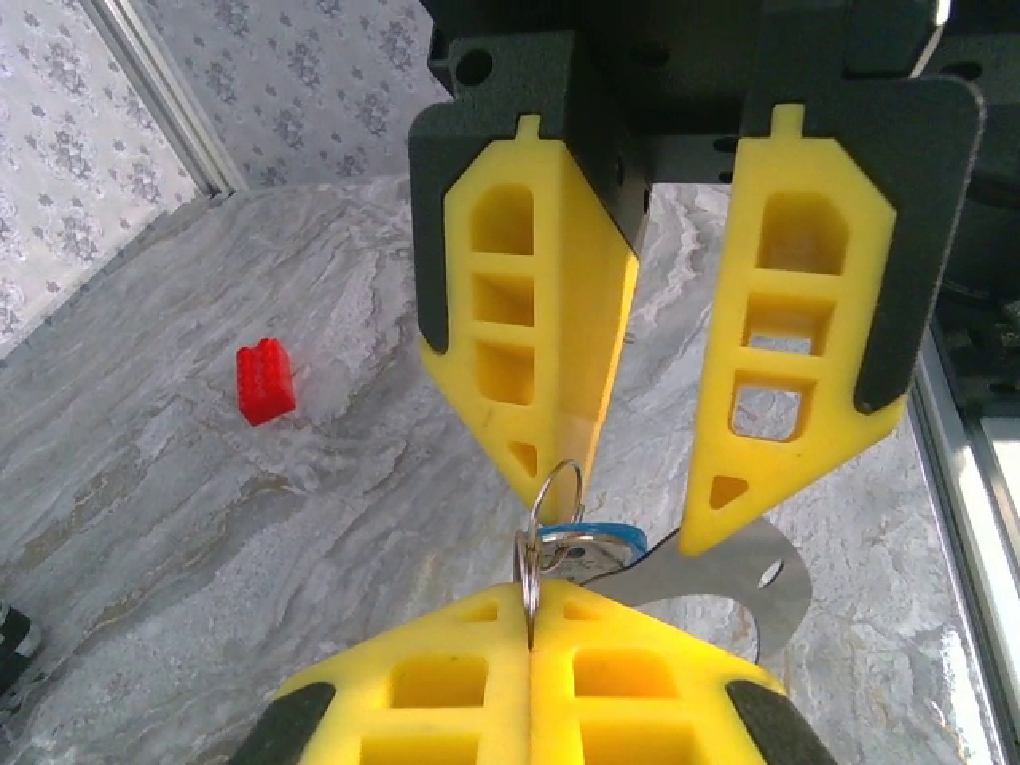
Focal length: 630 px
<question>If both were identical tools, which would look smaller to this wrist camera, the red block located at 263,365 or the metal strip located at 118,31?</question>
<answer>the metal strip</answer>
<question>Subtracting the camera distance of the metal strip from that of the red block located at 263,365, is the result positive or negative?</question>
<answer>negative</answer>
